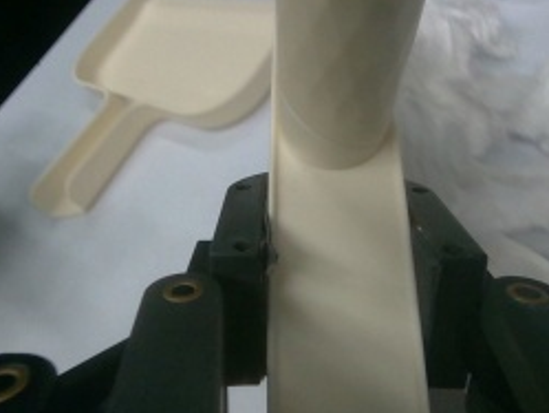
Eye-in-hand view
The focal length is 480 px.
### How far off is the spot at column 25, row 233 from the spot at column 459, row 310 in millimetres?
290 mm

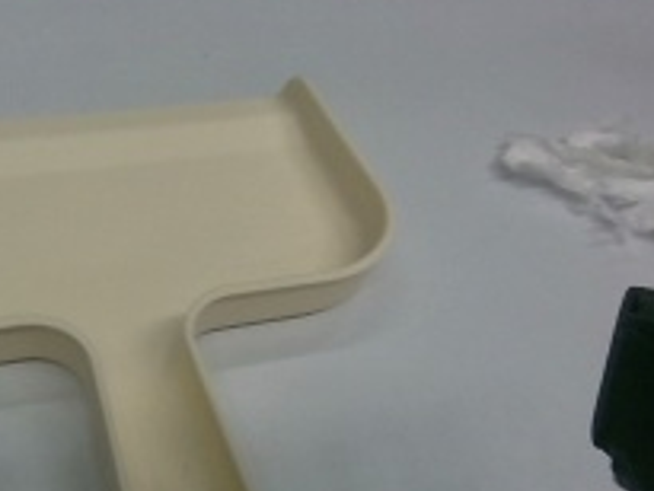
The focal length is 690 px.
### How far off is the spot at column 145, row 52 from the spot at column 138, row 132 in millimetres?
56 mm

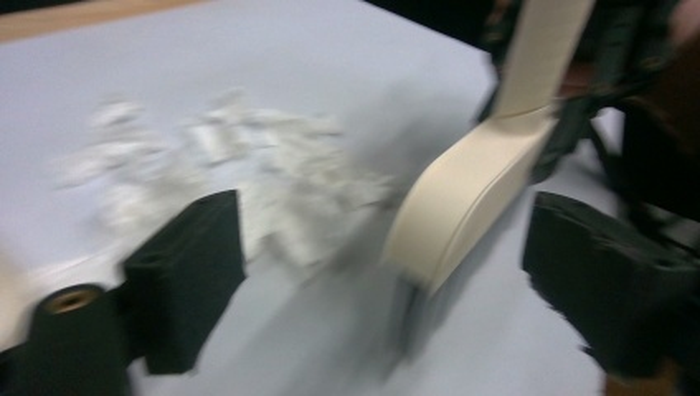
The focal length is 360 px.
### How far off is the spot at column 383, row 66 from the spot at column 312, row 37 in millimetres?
97 mm

